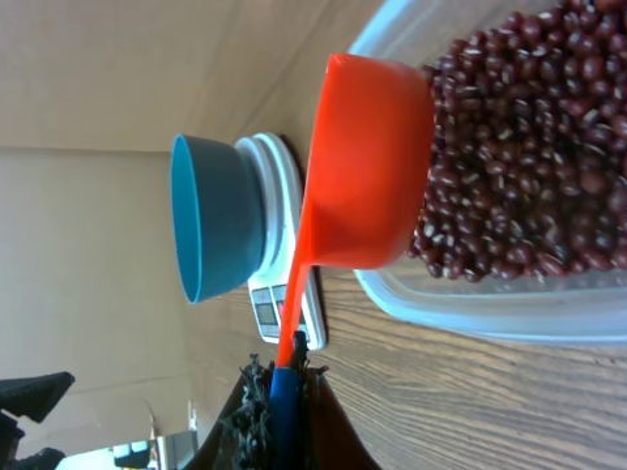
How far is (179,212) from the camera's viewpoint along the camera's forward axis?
0.48 m

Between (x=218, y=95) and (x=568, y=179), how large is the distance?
60.6 centimetres

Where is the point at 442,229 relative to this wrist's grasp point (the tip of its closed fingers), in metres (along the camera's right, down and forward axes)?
(0.056, -0.037, 0.080)

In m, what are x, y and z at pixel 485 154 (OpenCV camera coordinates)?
(0.065, -0.030, 0.162)

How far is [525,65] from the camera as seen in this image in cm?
15.0

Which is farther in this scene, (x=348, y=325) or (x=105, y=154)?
(x=105, y=154)

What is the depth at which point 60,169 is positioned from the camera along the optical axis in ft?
3.41

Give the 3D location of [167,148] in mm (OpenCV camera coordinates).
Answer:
(-395, -235, 1131)

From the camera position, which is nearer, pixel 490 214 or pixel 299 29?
pixel 490 214

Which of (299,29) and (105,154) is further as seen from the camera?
(105,154)

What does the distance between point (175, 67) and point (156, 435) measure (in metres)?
0.92

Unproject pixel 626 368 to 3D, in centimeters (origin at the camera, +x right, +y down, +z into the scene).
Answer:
(11.6, 5.0, 16.1)

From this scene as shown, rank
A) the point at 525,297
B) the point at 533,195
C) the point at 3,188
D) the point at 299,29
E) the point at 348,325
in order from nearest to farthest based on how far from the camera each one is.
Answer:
the point at 525,297, the point at 533,195, the point at 348,325, the point at 299,29, the point at 3,188

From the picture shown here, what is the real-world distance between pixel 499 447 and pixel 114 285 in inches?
41.90

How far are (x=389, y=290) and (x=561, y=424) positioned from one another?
0.318ft

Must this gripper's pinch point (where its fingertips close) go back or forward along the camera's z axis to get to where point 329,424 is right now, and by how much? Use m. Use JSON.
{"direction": "back", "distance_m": 0.028}

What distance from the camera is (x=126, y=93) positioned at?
2.600ft

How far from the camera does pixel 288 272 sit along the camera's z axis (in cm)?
39.3

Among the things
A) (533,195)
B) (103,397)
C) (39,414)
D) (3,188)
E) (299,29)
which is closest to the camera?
(533,195)

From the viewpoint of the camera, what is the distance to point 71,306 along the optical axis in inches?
40.67

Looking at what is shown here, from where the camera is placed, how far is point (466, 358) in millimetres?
231

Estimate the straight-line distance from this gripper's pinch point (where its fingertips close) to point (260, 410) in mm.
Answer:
26

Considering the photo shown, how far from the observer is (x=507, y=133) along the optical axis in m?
0.16

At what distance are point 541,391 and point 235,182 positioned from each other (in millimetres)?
268

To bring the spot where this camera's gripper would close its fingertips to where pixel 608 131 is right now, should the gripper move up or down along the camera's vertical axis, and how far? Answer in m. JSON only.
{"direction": "up", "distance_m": 0.067}

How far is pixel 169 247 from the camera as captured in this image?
1.16 m

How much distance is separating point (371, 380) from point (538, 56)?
0.800 feet
